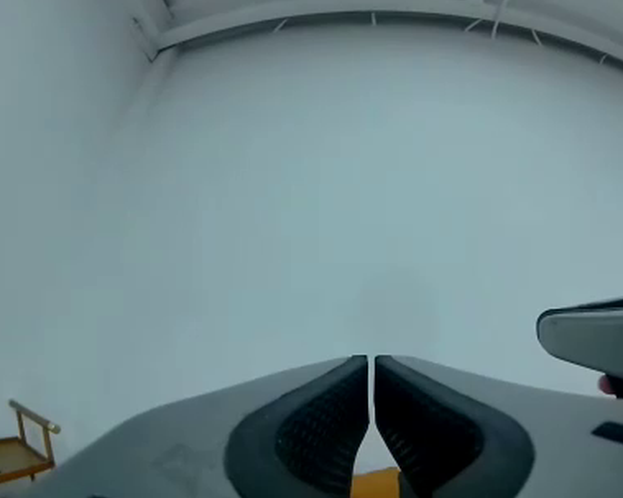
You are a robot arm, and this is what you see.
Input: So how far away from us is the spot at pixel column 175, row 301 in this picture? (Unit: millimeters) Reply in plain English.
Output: Relative to the camera, the spot at pixel column 175, row 301 sits at a depth of 815 millimetres.
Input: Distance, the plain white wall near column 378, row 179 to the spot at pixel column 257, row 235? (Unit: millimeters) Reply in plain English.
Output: The straight-line distance between the plain white wall near column 378, row 179 and the spot at pixel column 257, row 235 is 457 millimetres.
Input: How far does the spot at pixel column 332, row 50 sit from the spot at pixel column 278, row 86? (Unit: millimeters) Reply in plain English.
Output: The distance separating the spot at pixel column 278, row 86 and the spot at pixel column 332, row 50 is roughly 362 millimetres.
